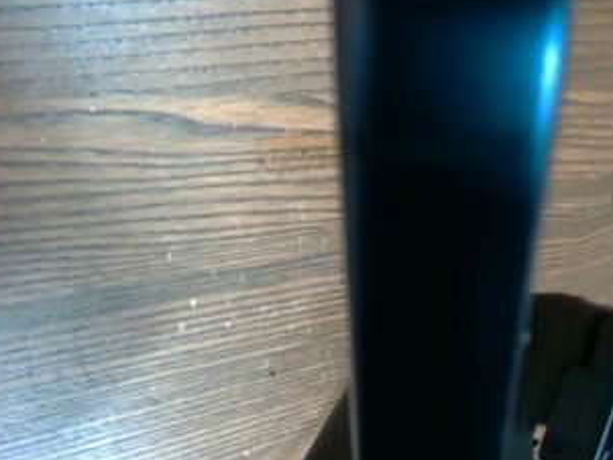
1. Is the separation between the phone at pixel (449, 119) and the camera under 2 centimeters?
no
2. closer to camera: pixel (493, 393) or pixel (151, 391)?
The nearer one is pixel (493, 393).
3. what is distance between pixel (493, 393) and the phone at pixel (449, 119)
About 2.5 centimeters.
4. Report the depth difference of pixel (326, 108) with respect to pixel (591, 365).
By about 6.1 centimeters.
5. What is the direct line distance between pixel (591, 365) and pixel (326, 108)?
Roughly 15.2 centimeters.
